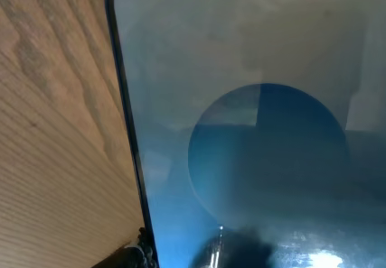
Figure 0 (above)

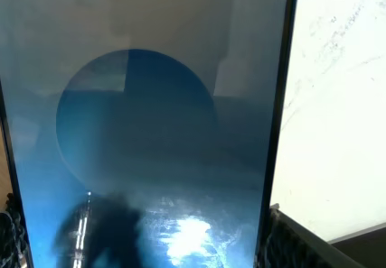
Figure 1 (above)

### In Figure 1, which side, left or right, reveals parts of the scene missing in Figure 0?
right

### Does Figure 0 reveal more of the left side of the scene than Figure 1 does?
yes

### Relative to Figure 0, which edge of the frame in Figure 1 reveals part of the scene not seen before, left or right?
right

